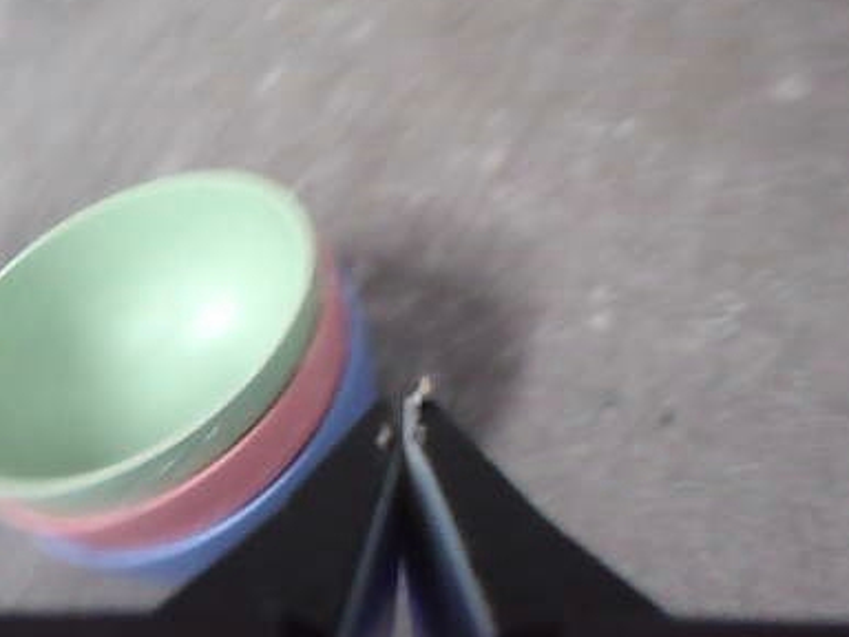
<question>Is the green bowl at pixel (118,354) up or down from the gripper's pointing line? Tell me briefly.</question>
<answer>It's down in the gripper's frame.</answer>
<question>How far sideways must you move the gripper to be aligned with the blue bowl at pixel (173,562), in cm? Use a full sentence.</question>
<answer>The left-right offset of the blue bowl at pixel (173,562) with respect to the end effector is 7.6 cm left.</answer>
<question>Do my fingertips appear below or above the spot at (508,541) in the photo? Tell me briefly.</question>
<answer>In the photo, the fingertips are above the spot at (508,541).</answer>
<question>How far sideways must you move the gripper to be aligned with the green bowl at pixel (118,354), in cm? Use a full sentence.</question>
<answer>The left-right offset of the green bowl at pixel (118,354) with respect to the end effector is 12.1 cm left.</answer>
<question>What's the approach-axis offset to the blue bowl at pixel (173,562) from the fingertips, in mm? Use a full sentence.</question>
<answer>Projected onto the approach axis, the distance from the fingertips to the blue bowl at pixel (173,562) comes to 152 mm.</answer>
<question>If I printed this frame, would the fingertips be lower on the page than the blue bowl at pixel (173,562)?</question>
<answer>No.</answer>
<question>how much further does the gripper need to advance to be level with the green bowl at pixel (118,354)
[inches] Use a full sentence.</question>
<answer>Along the tool axis, the green bowl at pixel (118,354) sits beyond the tool tip by 10.3 in.</answer>
